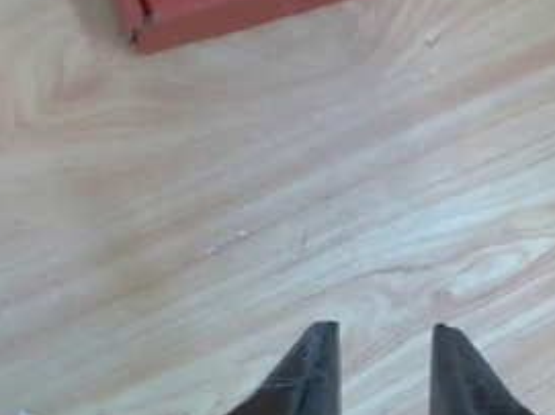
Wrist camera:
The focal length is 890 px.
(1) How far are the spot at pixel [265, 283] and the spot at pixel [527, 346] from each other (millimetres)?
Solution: about 86 millimetres
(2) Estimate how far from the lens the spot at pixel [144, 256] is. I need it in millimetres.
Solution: about 245 millimetres
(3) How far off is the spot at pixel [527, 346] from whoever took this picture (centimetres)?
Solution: about 26.9 centimetres
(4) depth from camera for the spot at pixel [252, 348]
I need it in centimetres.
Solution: about 25.2 centimetres
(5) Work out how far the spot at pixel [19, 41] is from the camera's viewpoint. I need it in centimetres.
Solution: about 23.8 centimetres
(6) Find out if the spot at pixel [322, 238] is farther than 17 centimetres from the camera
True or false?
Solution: true
